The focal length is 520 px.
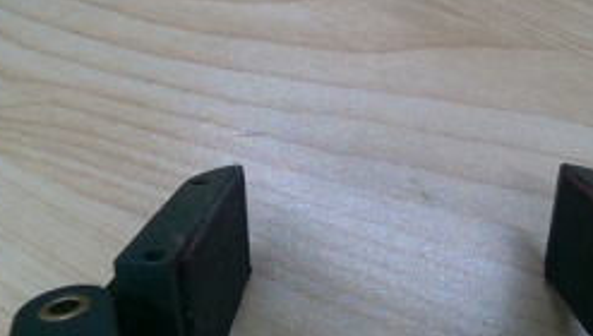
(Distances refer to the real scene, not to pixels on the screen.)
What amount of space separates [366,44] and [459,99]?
0.029 meters

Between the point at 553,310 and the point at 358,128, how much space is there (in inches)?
2.33

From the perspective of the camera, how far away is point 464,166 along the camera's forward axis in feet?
0.385

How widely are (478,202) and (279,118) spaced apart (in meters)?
0.051

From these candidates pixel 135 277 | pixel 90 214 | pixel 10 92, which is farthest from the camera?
pixel 10 92

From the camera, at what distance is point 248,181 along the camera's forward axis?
4.79 inches

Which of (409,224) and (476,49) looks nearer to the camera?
(409,224)

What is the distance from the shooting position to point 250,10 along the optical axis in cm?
14.8

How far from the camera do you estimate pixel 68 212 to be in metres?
0.122

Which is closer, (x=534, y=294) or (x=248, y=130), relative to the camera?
(x=534, y=294)

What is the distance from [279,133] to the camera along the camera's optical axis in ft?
0.417

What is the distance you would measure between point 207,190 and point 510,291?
0.063 meters

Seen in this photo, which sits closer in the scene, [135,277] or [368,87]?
[135,277]

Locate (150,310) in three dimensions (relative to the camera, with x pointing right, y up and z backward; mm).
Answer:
(-18, -18, -67)

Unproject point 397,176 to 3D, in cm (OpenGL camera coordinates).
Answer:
(2.3, -0.2, -11.8)

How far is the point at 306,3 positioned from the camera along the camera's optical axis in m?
0.148

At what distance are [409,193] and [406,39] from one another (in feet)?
0.151

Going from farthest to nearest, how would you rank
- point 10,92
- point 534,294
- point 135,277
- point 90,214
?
point 10,92 → point 90,214 → point 534,294 → point 135,277

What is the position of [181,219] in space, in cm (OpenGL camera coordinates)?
(-1.6, -0.7, -7.7)

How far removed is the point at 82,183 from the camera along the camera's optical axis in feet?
0.413

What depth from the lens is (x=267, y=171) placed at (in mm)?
122

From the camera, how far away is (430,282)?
0.105 meters

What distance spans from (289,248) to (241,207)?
23mm
